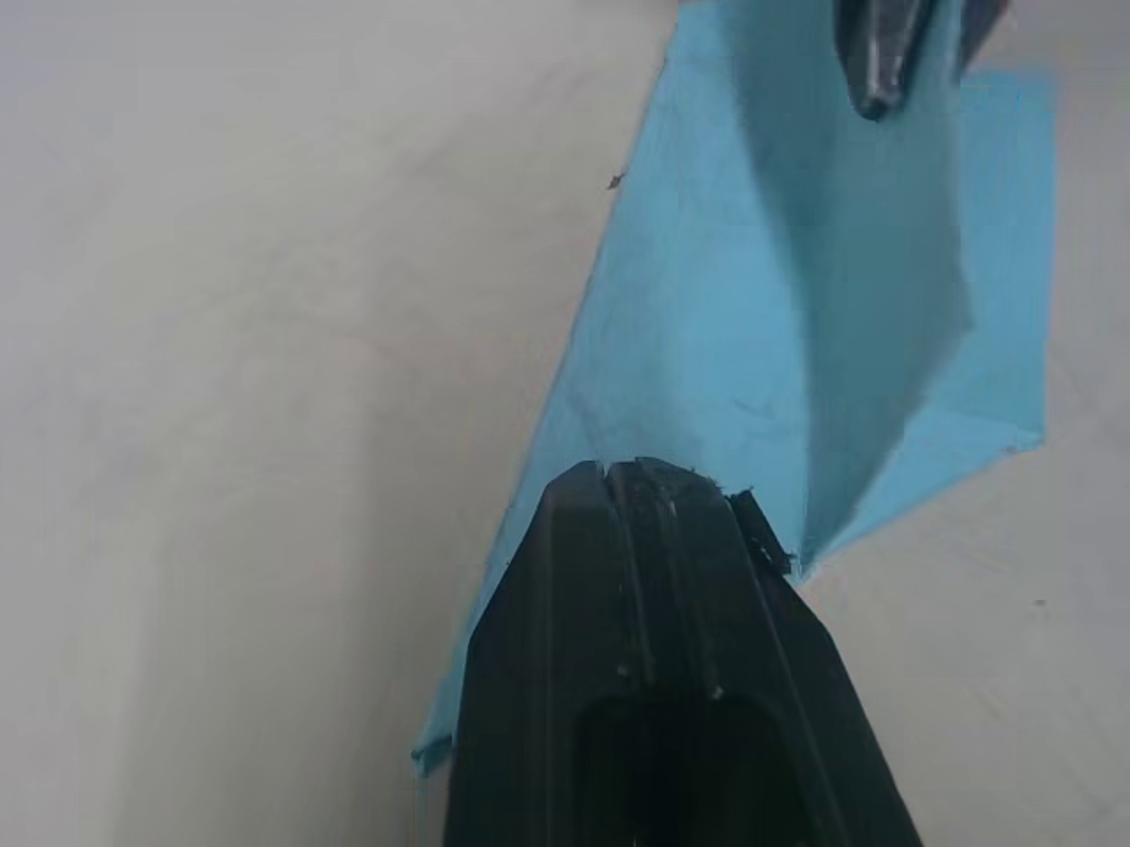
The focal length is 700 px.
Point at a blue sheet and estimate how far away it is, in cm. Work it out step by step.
Pixel: (809, 327)
Opposite edges: (571, 344), (955, 480)
Apparent span = sqrt((955 - 571)^2 + (480 - 344)^2) = 407 px
Physical span: about 6.0 cm
Depth = focal length * physical span / apparent span = 700 * 6.0 / 407 = 10.3 cm
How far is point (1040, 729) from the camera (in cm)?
8.3
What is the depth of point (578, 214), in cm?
12.6
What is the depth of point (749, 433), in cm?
10.3
